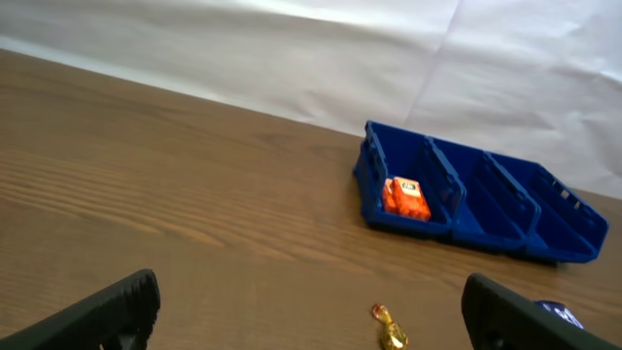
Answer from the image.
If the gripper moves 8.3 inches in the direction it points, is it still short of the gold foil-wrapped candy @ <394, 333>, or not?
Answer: nope
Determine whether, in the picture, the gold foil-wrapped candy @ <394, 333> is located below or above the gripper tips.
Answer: below
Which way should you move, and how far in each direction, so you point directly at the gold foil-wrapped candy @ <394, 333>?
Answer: 2.7 inches to the right / 6.4 inches down
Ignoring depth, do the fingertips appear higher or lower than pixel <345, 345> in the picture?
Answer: higher
